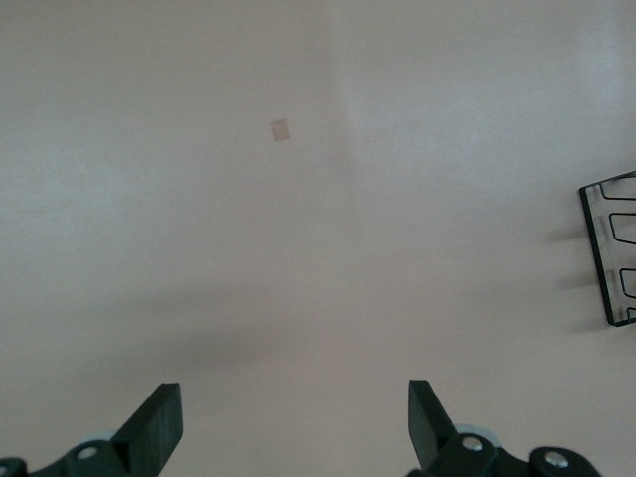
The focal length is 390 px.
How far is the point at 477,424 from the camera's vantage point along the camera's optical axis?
0.613m

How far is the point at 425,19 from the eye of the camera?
55.2 centimetres

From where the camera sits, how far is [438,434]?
113 millimetres

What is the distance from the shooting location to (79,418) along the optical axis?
601 mm

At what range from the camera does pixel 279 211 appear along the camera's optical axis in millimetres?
575

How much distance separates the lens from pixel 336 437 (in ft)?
2.005

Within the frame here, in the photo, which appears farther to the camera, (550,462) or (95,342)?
(95,342)

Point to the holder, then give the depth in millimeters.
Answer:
(610,248), 589 millimeters

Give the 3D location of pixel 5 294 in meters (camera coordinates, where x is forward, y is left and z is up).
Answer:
(0.580, 0.480, -0.079)

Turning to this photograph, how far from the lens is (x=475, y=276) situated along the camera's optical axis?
1.937ft

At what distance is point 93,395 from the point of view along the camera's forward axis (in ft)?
1.961

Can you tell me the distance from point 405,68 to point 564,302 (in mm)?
435

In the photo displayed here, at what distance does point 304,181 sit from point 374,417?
0.387 metres

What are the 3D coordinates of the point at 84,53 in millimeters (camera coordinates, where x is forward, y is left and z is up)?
(549, 340, 273)

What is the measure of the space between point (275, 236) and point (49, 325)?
37.6 cm

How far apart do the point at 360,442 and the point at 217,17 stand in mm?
680

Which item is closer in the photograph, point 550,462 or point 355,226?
point 550,462
